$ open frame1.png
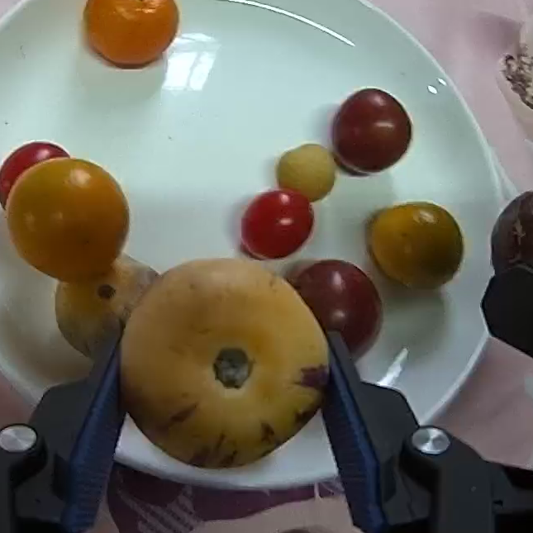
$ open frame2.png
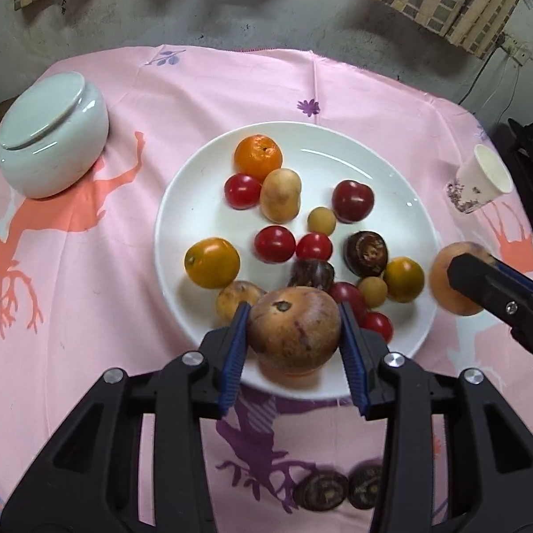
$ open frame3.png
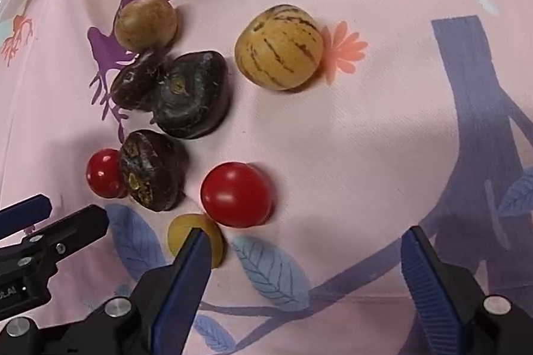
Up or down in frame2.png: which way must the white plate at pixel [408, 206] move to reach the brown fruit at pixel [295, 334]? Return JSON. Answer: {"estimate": "down"}
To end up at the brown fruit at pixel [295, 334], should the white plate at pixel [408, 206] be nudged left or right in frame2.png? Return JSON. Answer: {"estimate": "left"}
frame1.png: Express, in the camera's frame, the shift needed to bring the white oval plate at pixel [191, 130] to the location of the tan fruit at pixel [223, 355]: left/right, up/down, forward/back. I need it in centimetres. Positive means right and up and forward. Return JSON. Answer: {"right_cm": 1.4, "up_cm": -6.6, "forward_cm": -13.7}
